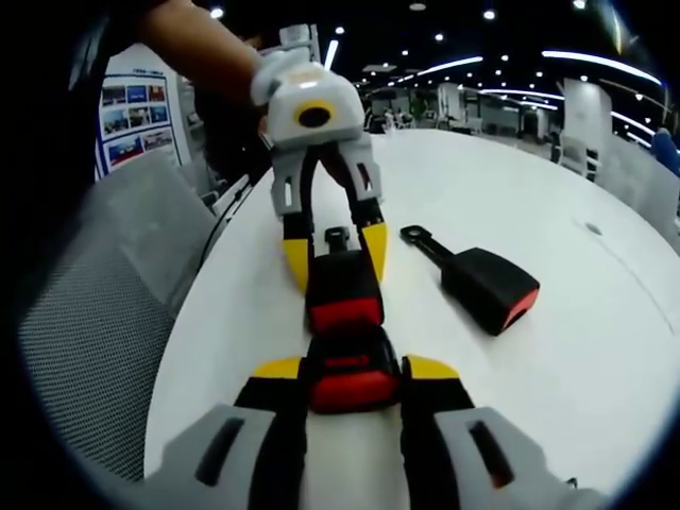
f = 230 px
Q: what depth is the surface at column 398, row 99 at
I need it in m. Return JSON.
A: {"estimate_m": 4.77}
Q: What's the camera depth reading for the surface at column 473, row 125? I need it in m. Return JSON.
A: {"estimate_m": 4.14}
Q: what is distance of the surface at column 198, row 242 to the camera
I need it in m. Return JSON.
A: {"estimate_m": 0.28}
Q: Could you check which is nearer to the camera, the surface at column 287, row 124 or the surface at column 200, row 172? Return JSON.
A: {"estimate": "surface at column 287, row 124"}
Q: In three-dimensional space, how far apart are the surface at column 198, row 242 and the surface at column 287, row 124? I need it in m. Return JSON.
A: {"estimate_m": 0.24}
